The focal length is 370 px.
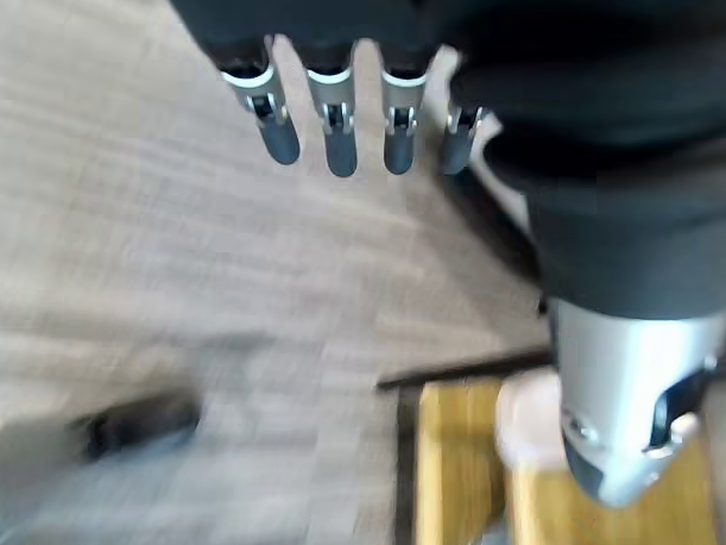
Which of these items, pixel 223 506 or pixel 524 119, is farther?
pixel 223 506

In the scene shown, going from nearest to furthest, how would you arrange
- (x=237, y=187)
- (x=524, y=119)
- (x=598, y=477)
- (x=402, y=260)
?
1. (x=524, y=119)
2. (x=598, y=477)
3. (x=237, y=187)
4. (x=402, y=260)

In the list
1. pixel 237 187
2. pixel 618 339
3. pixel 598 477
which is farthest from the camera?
pixel 237 187

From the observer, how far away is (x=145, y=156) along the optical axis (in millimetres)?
639

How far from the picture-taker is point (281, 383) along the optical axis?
0.625 metres

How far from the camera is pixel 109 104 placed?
2.100 ft

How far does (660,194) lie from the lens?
0.198ft

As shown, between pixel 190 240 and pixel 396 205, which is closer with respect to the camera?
pixel 190 240

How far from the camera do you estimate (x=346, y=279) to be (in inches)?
29.10

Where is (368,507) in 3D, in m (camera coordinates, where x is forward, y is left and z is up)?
(0.645, -0.011, -0.420)

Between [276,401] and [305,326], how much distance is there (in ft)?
0.448

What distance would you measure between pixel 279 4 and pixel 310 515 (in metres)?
0.694

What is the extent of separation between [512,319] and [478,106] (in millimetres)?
960

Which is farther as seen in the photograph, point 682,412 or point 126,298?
point 126,298

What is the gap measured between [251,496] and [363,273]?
43.3 centimetres

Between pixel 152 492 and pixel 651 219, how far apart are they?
2.121 ft

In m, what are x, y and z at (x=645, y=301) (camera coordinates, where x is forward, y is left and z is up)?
(0.080, -0.063, -0.006)

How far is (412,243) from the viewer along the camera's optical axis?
84.6 centimetres

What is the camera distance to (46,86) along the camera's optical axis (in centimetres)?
60.8

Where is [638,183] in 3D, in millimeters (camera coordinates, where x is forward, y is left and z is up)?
(61, -46, 15)

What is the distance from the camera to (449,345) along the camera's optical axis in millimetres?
827

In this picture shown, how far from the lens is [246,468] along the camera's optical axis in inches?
22.46

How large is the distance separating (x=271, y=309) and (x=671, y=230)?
627 mm
